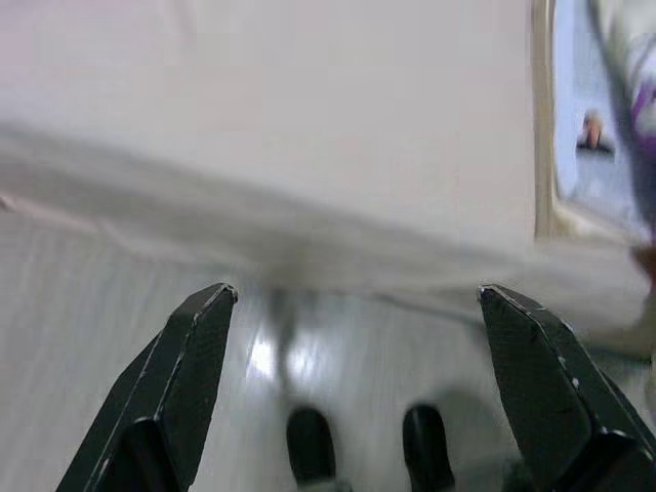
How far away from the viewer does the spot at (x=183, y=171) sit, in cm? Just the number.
27.1
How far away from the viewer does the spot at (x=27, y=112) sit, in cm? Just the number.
25.8
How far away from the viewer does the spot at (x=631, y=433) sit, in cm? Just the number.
6.5
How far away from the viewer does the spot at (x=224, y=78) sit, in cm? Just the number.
26.8
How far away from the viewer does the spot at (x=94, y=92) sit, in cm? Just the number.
26.2
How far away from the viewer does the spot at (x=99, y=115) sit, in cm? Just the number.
26.1
